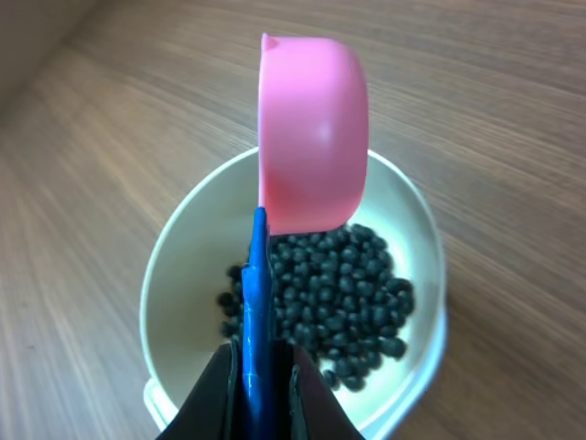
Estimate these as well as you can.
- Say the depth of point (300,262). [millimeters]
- About 255 mm
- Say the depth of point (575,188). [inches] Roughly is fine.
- About 10 in
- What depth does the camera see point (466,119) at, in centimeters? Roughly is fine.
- About 32 cm
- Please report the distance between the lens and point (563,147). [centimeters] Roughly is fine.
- About 28 cm
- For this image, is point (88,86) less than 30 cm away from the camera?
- No
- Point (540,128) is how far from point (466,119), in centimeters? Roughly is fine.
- About 5 cm
